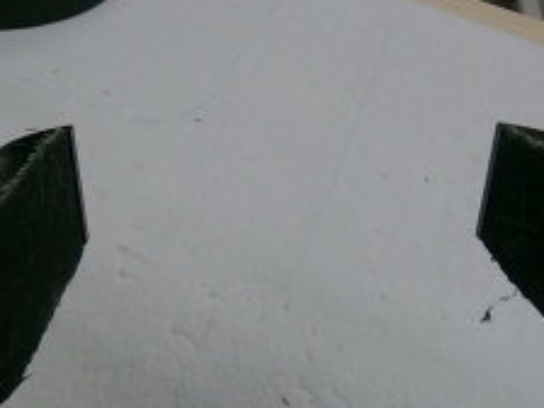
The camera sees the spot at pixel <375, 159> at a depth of 25.5 cm.
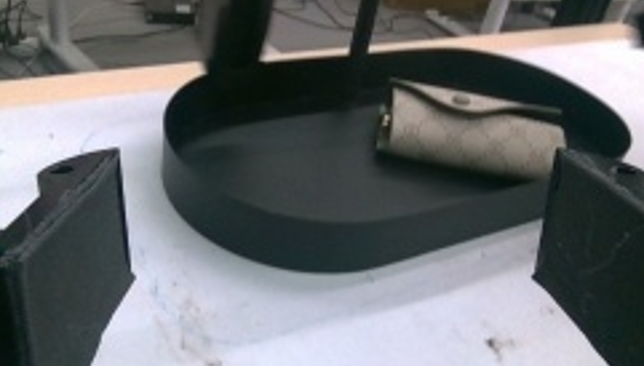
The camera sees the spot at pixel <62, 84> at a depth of 37.3 cm.
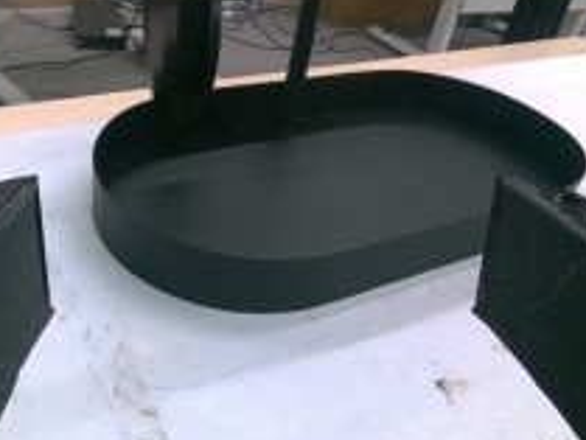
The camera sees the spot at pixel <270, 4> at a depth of 278.4 cm.
